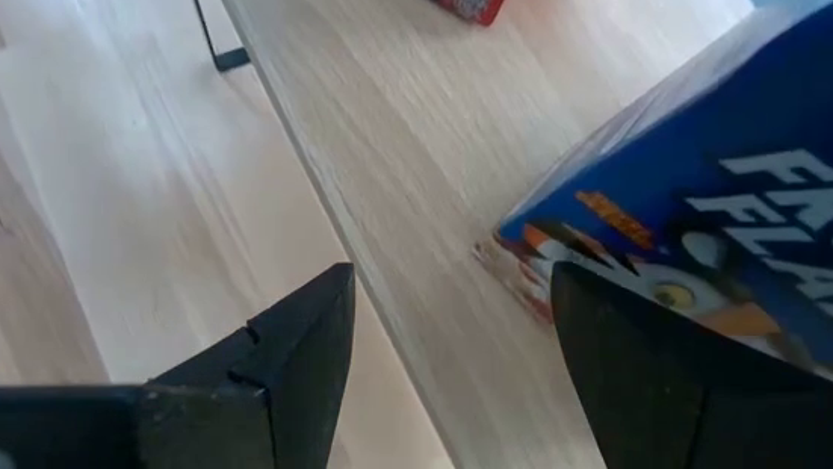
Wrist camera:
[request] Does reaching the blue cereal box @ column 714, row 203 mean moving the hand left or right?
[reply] right
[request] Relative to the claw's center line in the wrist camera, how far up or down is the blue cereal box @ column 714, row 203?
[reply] up 3.1 cm
